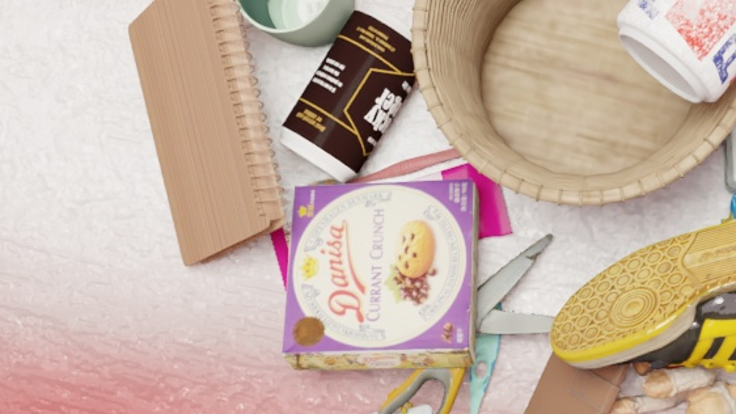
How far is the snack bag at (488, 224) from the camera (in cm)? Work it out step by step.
Endpoints: (269, 234), (502, 191)
Real size ≈ 19.5 cm
Size in the image = √((502 − 269)² + (234 − 191)²) = 237 px
Focal length ≈ 1200 px
Depth = focal length × real size / size in the image = 1200 × 19.5 / 237 = 98.7 cm
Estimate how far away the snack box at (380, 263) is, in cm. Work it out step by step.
Endpoints: (284, 274), (475, 274)
Real size ≈ 14.8 cm
Size in the image = 475 − 284 = 191 px
Depth = focal length × real size / size in the image = 1200 × 14.8 / 191 = 93.0 cm
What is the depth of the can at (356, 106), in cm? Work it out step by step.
Endpoints: (395, 30), (311, 164)
Real size ≈ 12.5 cm
Size in the image = √((395 − 311)² + (164 − 30)²) = 158 px
Depth = focal length × real size / size in the image = 1200 × 12.5 / 158 = 94.9 cm
